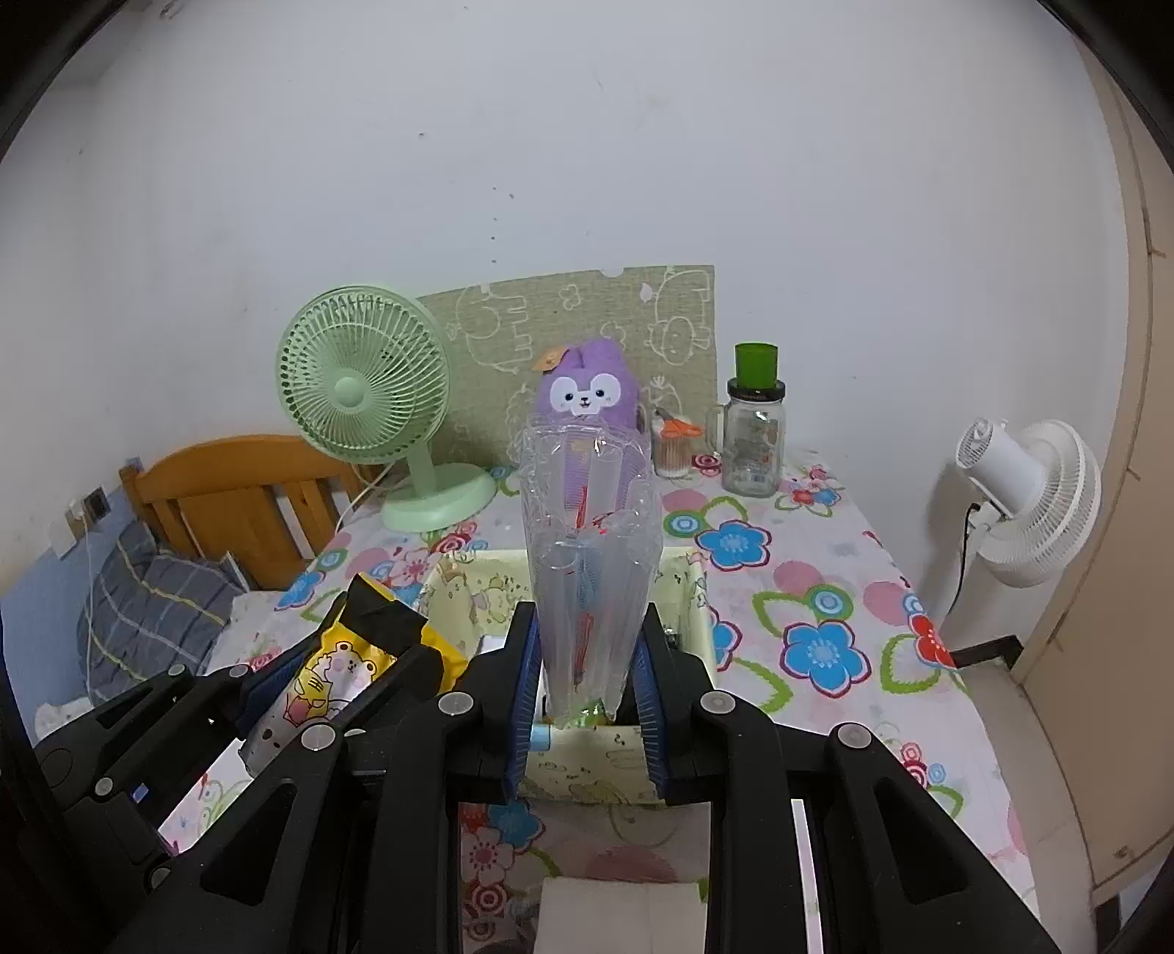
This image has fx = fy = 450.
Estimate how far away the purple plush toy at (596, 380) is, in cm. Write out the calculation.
Physical span ~ 12.4 cm
Edge pixels: (542, 375), (637, 385)
Span in the image = sqrt((637 - 542)**2 + (385 - 375)**2) = 96 px
Depth = focal length * physical span / span in the image = 450 * 12.4 / 96 = 58.1 cm
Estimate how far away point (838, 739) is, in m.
0.063
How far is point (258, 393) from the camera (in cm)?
67.0
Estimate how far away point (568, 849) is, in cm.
21.8
